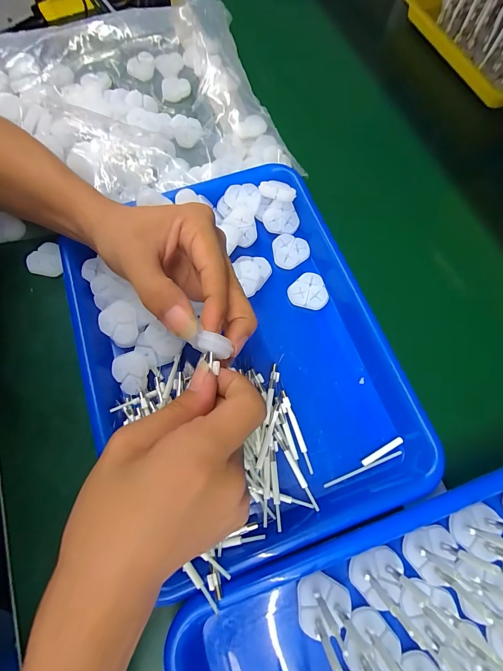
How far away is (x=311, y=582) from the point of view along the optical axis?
217 mm

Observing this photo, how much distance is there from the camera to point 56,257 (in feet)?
1.023

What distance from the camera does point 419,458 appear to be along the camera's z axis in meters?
0.248

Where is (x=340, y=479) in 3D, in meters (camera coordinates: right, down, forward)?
(0.072, 0.116, 0.252)

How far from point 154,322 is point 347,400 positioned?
0.183 metres

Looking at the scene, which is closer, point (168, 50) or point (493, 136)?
point (168, 50)

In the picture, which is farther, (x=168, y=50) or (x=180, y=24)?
(x=168, y=50)

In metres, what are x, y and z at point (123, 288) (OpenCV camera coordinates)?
(-0.116, -0.043, 0.283)

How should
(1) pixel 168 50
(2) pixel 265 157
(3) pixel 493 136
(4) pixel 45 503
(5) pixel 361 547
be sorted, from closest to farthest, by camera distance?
(5) pixel 361 547
(4) pixel 45 503
(2) pixel 265 157
(1) pixel 168 50
(3) pixel 493 136

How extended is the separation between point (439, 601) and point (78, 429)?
0.987ft

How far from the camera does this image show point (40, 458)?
0.259 m

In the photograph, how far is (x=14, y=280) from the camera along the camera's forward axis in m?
0.314

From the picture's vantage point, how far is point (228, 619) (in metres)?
0.217

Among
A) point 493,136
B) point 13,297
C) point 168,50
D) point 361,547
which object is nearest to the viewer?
point 361,547

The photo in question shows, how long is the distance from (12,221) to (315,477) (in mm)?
391

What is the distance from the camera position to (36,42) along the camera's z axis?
33.7 centimetres

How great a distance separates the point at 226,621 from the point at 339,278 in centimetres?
29.4

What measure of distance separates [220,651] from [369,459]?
0.169 m

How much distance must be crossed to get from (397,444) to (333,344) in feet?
0.325

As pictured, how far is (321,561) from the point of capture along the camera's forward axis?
0.213 m

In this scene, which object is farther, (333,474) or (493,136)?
(493,136)

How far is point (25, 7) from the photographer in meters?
0.372

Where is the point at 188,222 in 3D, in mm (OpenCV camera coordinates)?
(-40, -71, 195)
